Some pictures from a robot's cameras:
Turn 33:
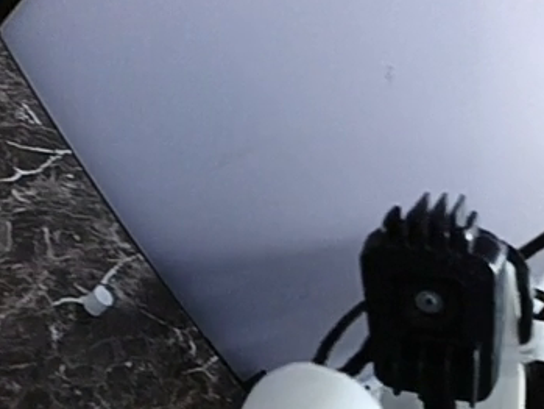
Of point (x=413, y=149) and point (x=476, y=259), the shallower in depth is point (x=476, y=259).
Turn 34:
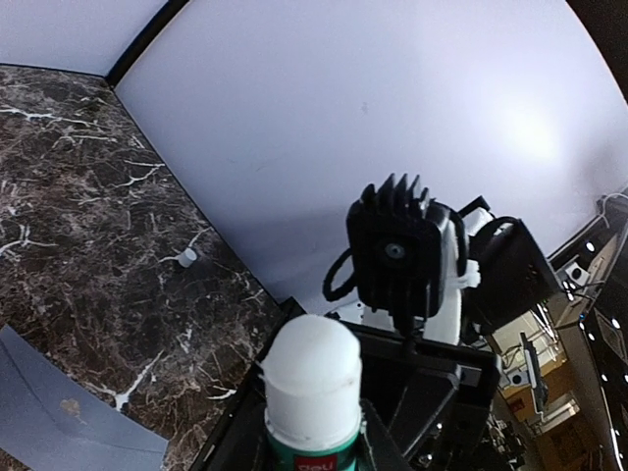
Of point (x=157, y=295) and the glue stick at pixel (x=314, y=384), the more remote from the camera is point (x=157, y=295).
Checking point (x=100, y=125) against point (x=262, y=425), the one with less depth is point (x=262, y=425).
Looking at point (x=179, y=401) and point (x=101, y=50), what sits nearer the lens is point (x=179, y=401).
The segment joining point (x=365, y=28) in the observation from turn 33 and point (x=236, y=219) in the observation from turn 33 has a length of 12.1 in.
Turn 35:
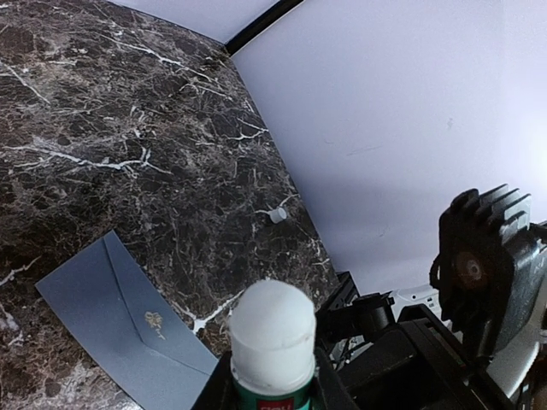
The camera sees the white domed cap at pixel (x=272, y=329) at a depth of 2.4 in.
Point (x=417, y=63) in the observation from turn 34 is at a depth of 23.1 in.
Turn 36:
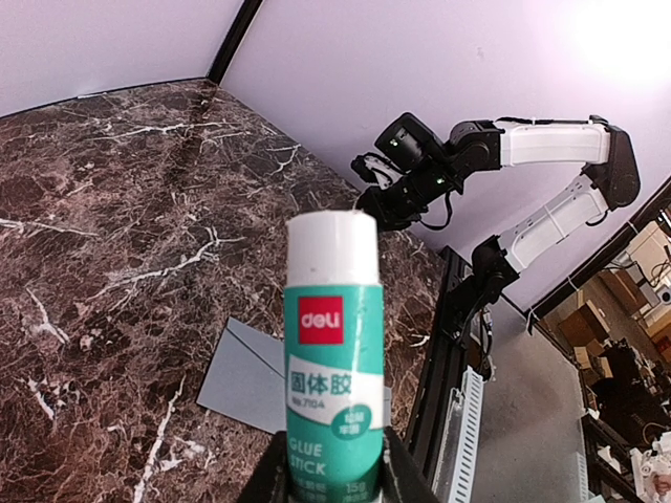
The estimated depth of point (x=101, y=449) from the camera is 8.5 in.
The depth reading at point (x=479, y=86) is 25.2 in.
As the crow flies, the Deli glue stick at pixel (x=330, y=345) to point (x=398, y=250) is 24.5 in.
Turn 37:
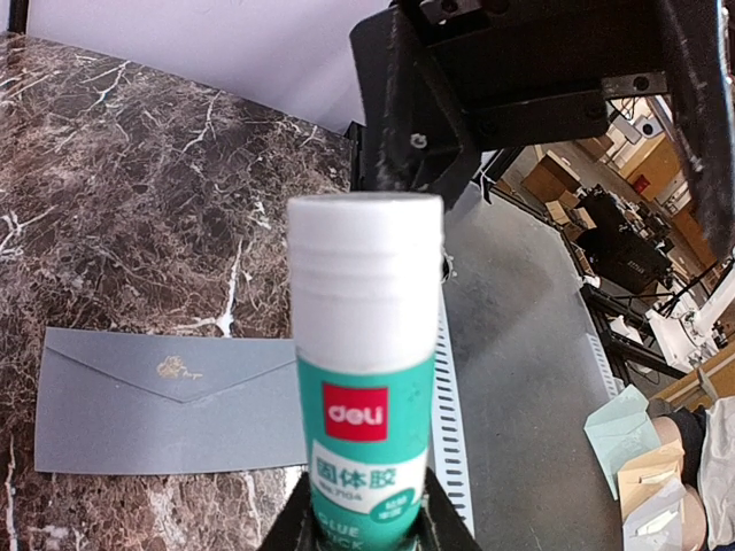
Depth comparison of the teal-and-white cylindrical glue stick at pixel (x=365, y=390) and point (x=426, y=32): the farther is point (x=426, y=32).
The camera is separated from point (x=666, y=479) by 16.3 in.
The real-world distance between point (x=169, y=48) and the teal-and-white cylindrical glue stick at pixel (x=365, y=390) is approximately 28.8 in.
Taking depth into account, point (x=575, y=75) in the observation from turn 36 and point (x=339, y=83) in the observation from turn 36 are 20.3 in apart.
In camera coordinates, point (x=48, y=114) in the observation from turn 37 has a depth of 14.0 in.
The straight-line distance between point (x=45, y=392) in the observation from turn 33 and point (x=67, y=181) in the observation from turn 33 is 12.2 in.
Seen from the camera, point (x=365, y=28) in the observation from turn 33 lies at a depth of 25.9 in.
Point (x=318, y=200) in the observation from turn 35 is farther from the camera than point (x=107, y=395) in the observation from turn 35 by 21.5 in.
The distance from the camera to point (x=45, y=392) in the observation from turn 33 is 16.5 in.
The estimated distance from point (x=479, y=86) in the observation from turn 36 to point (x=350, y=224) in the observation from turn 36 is 28.5 in.
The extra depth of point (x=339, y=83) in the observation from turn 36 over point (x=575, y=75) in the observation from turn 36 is 8.1 in.
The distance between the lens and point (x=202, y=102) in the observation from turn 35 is 20.9 in.
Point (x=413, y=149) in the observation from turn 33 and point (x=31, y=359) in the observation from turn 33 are 19.7 in apart.
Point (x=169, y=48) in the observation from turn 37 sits 21.8 in from the camera.
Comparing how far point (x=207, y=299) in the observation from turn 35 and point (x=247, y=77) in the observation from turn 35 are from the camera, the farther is point (x=247, y=77) in the observation from turn 35.
